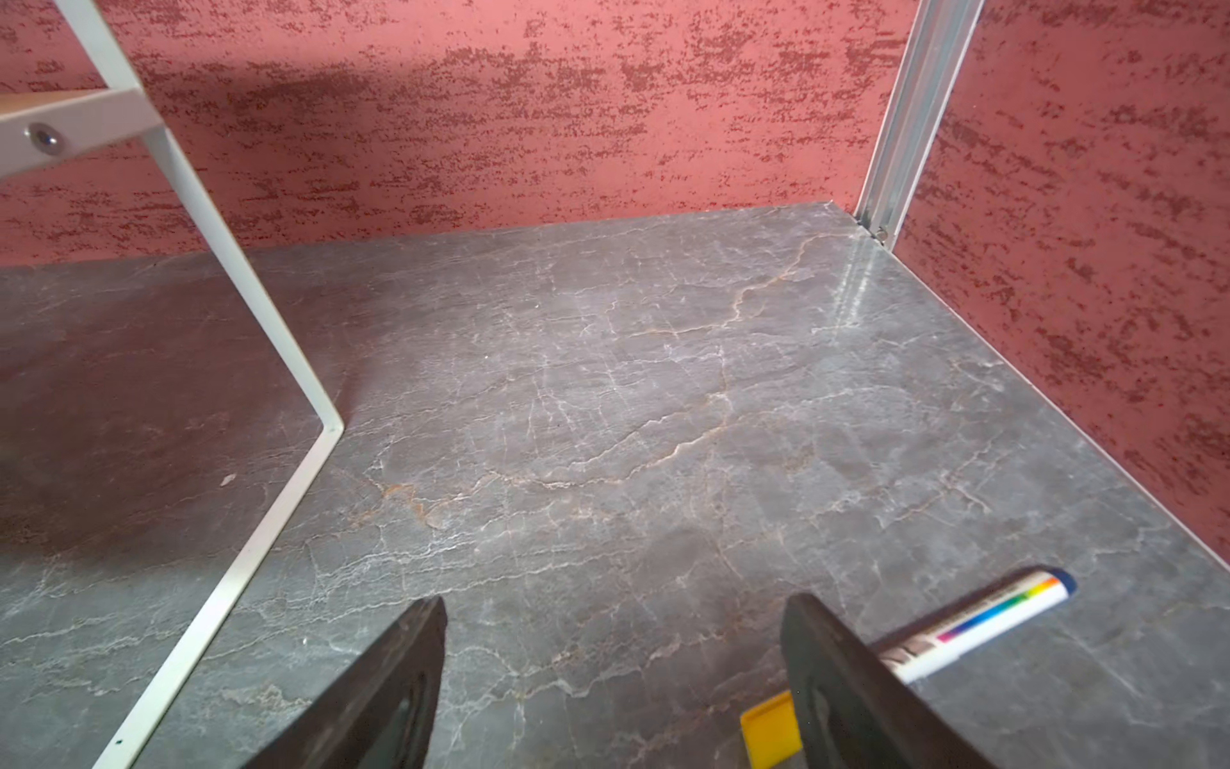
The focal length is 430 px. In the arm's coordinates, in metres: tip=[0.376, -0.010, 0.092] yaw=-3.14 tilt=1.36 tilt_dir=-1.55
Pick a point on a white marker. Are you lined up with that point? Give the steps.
White marker: at (984, 616)
Going straight down, the gripper lands at: (627, 736)
Offset right in the picture ≈ 0.130 m
Offset up in the picture ≈ 0.030 m
Picture right, in the arm's axes = (cos(yaw), sin(yaw)) = (cos(-3.14), sin(-3.14)) = (-1.000, -0.002)
Picture up, in the arm's axes = (-sin(yaw), cos(yaw)) = (0.002, -1.000)
Move = offset right × picture right + offset up × picture up = 0.130 × (-1.000, -0.002) + 0.030 × (0.002, -1.000) = (-0.130, -0.030) m
Goal = tip + move = (0.376, -0.010) + (-0.130, -0.030) = (0.246, -0.040) m
Distance to move = √((-0.130)² + (-0.030)²) = 0.133 m
Lined up (within 0.02 m)? 0.133 ≥ 0.02, so no
